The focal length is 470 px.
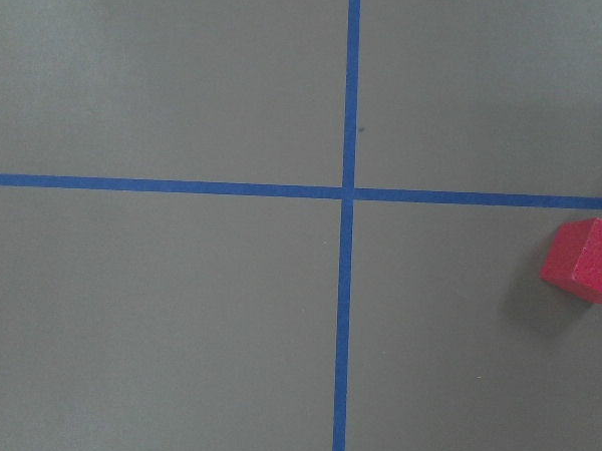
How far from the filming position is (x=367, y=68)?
397mm

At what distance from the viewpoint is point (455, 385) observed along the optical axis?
37.7 centimetres

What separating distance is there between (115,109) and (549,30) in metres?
0.374

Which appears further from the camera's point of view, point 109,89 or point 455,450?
point 109,89

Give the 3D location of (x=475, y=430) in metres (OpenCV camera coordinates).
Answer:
(0.141, 0.166, 0.374)

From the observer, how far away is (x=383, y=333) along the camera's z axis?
0.381 metres

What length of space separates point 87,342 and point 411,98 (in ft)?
1.112

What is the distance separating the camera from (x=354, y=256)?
0.386m

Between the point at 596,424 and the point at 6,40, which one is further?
the point at 6,40

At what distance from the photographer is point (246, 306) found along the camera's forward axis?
38.4 cm

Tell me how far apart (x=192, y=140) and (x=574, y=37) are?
33.5 cm

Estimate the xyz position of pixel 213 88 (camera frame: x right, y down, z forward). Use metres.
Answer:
(-0.075, -0.116, 0.397)

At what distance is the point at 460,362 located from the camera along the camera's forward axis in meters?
0.378

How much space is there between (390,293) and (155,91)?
10.30 inches

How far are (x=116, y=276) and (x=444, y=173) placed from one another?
0.287 meters

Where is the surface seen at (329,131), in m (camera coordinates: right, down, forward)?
(0.024, -0.079, 0.393)

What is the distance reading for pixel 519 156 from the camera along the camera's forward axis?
1.277ft

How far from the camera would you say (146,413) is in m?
0.380

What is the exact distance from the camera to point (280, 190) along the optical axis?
0.391m

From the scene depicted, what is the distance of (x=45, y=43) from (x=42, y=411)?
0.313 metres
